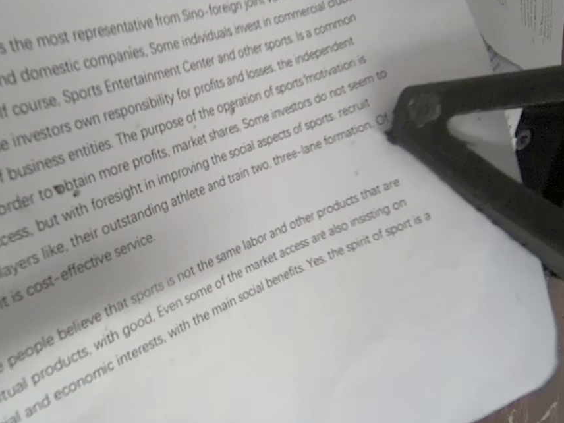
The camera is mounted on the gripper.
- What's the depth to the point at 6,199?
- ~3.4 inches
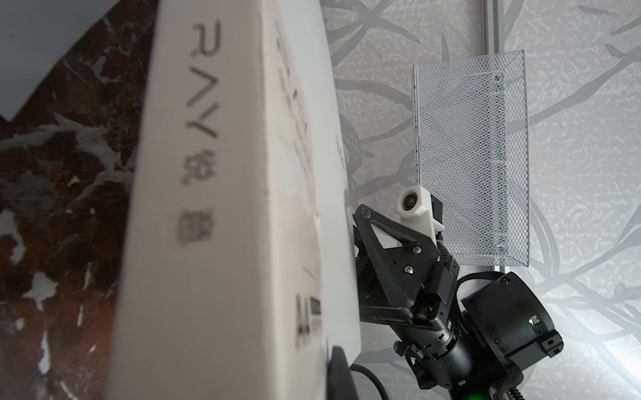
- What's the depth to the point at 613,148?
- ~22.1 inches
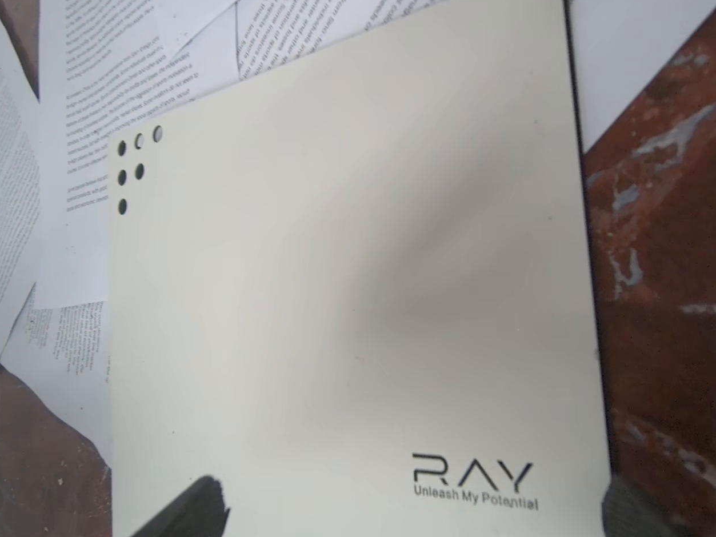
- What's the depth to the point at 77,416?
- ~11.2 inches
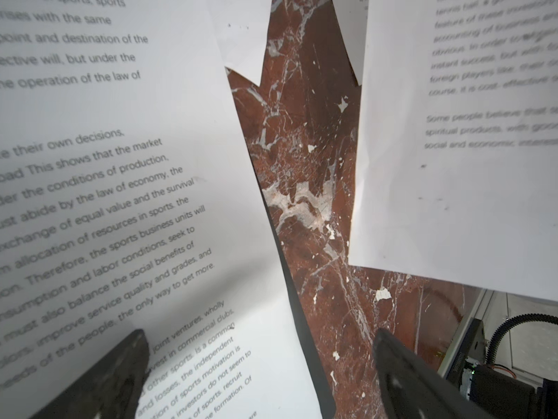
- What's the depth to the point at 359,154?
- ~5.3 inches
